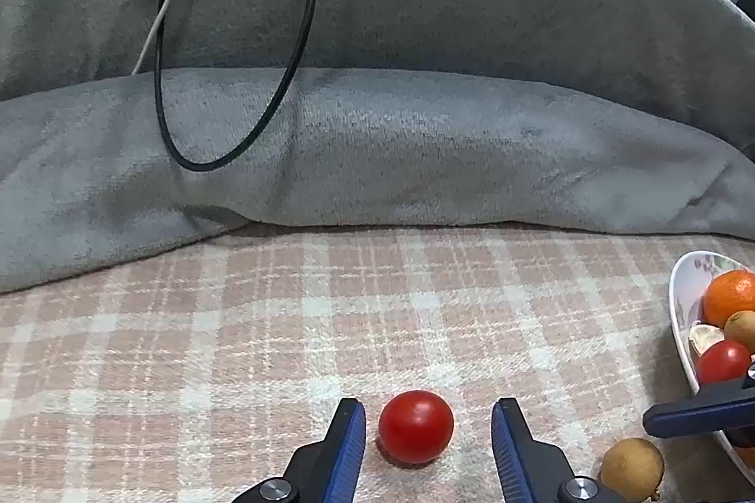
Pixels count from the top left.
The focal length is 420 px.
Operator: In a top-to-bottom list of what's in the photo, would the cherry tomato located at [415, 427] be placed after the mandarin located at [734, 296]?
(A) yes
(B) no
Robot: (A) yes
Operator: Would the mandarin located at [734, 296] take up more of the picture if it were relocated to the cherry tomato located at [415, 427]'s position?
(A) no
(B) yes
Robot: (B) yes
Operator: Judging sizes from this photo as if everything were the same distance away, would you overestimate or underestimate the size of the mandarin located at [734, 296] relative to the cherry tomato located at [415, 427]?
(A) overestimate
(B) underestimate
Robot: (B) underestimate
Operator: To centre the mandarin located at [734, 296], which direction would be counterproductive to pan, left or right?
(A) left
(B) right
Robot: (A) left
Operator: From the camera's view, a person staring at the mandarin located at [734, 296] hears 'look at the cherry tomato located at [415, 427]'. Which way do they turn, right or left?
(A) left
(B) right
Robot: (A) left
